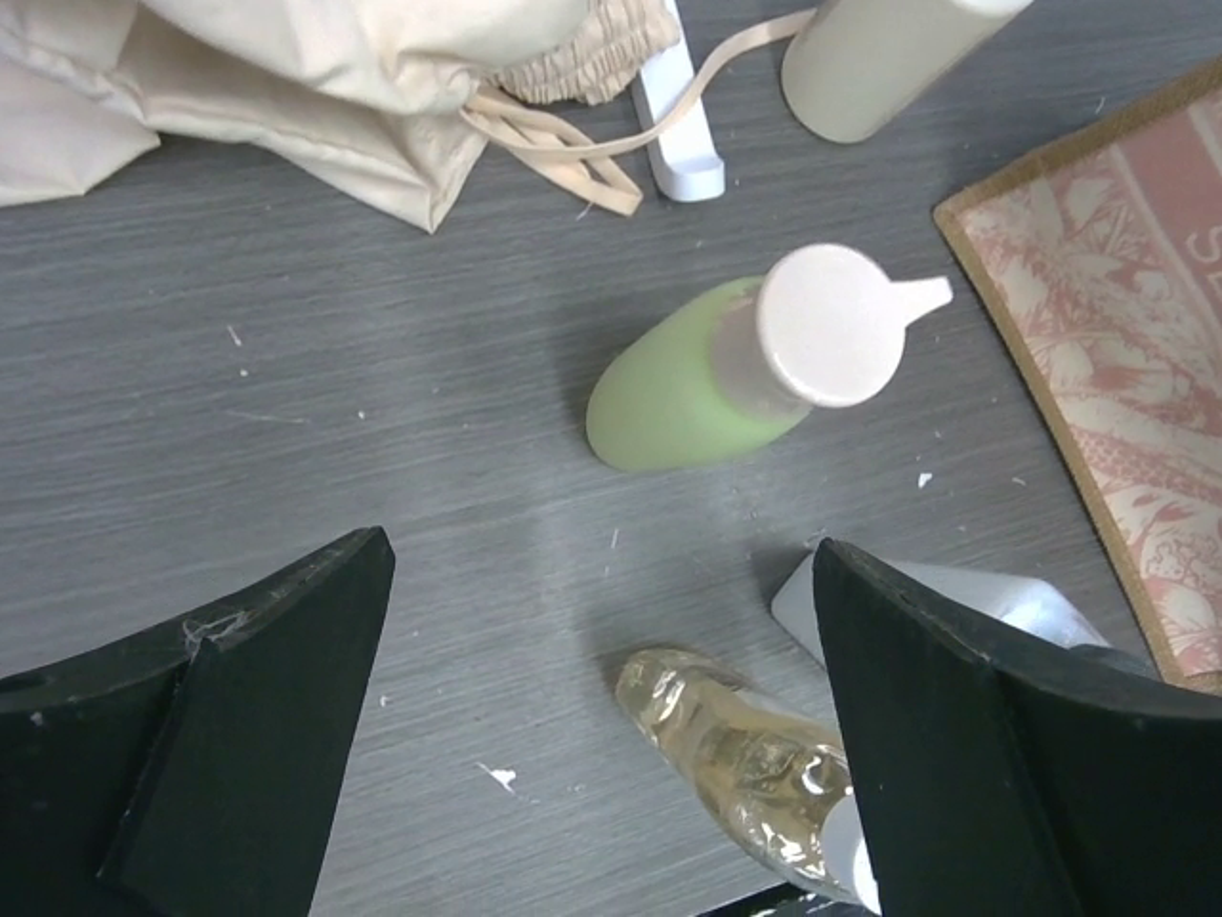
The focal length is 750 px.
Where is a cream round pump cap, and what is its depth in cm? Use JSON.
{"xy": [833, 319], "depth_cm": 21.6}
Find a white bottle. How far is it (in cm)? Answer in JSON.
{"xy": [863, 58], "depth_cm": 35.7}
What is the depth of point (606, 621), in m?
0.38
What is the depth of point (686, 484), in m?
0.40
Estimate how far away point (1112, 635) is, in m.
0.45
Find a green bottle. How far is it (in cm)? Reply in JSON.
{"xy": [795, 339], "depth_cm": 21.3}
